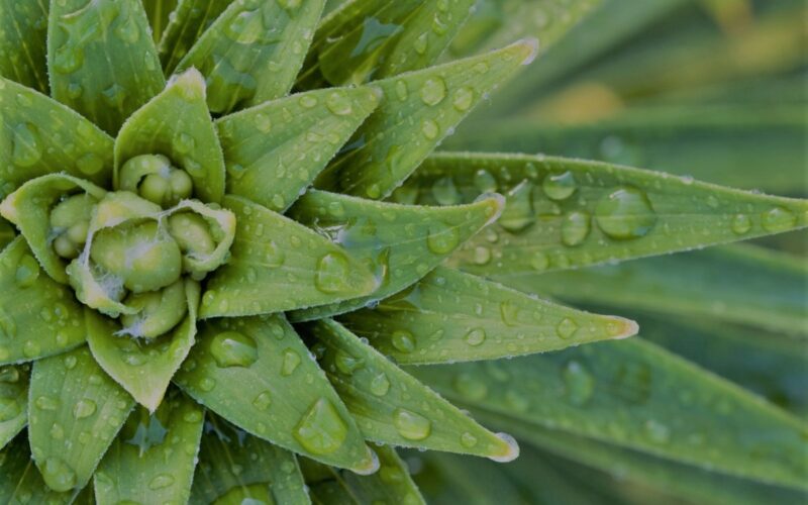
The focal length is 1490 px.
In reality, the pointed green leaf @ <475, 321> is 0.7 cm wide.
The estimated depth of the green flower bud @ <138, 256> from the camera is 11.8 cm.
